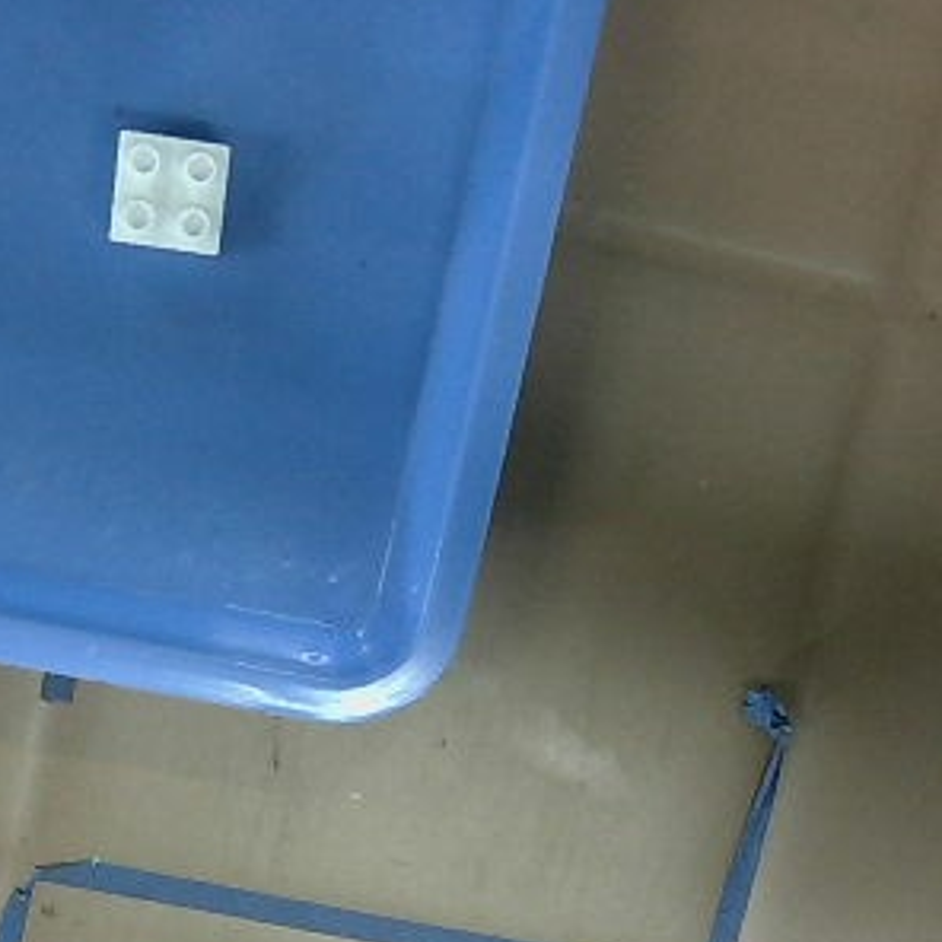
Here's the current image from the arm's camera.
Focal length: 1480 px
Estimate the block at [170, 179]'s real width, not how big it looks in the image. Roughly is fine. Reply in plain English. In reality, the block at [170, 179] is 3 cm wide.
Where along the depth axis is the block at [170, 179], counting from the camera? Roughly is fine. Reply in plain English. The distance between the camera and the block at [170, 179] comes out to 43 cm.
